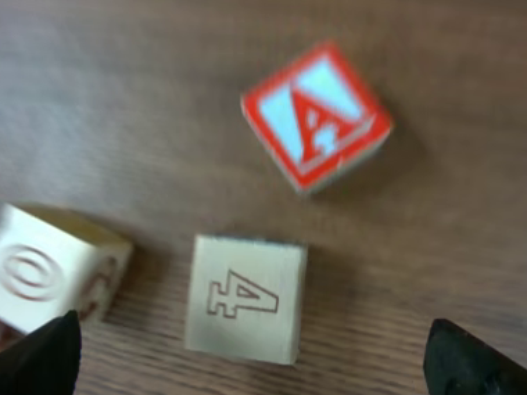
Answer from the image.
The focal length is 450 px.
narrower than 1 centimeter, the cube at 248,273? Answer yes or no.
No
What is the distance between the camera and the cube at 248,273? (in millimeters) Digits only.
121
